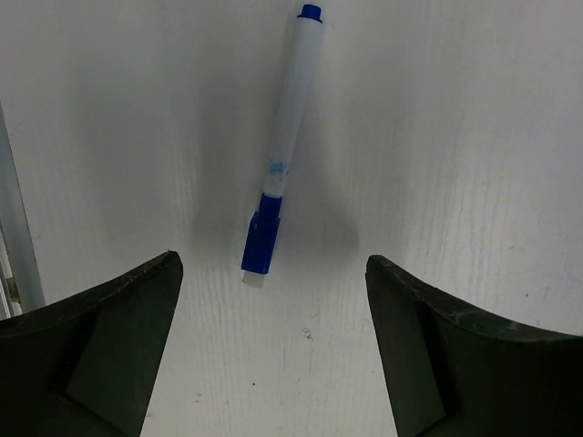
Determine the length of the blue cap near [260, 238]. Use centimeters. 3.3 cm
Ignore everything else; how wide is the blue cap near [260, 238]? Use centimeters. 1.2 cm
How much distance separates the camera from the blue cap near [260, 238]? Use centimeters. 15.1 cm
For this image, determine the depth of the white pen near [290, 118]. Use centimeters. 14.4 cm
